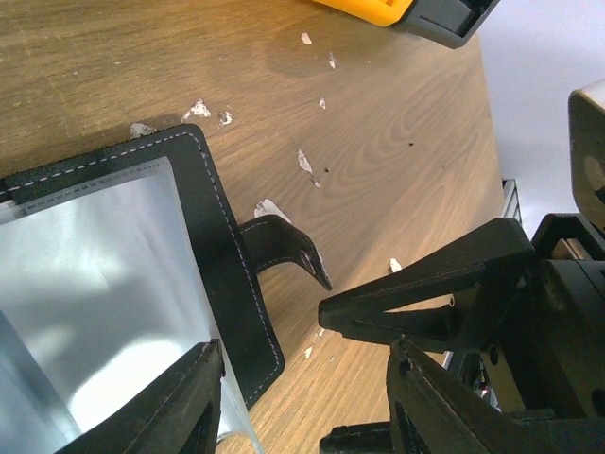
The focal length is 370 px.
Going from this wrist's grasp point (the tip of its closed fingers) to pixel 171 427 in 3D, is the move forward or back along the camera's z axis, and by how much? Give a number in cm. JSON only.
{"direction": "back", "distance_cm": 3.1}

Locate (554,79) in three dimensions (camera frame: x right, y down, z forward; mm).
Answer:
(311, -185, 450)

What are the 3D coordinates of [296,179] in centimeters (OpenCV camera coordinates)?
(-0.2, -2.4, 17.3)

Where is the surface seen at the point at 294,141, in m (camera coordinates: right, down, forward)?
(-0.003, -0.042, 0.173)

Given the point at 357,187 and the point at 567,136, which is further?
the point at 567,136

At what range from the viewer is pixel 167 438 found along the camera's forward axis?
0.207 feet

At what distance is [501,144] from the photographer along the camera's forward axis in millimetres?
526

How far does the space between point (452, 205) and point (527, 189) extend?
0.960 ft

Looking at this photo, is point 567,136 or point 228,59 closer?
point 228,59

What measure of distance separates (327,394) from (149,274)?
0.118m

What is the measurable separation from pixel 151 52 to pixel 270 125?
5.6cm

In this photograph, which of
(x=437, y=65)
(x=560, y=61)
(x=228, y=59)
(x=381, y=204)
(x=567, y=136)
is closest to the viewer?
(x=228, y=59)

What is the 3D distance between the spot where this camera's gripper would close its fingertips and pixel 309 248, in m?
0.051

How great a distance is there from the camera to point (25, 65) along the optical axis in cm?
9.4

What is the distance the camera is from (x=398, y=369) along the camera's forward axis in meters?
0.086

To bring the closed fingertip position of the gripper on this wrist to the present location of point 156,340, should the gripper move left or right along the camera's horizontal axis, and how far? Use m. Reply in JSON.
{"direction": "left", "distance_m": 0.045}

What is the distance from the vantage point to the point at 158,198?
115 millimetres

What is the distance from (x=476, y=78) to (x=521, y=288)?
14.43 inches

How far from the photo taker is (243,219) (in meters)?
0.148

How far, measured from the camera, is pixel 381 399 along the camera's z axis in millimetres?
230

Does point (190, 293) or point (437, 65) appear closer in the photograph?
point (190, 293)

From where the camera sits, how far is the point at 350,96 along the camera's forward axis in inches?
8.32

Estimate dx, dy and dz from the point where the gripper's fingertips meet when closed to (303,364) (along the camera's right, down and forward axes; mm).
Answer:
(1, 29, 79)

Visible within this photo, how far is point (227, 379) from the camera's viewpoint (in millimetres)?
135

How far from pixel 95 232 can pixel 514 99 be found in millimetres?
538

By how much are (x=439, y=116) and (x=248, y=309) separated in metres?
0.263

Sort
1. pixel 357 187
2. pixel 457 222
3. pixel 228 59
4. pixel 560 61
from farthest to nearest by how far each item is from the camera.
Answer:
pixel 560 61 > pixel 457 222 > pixel 357 187 > pixel 228 59
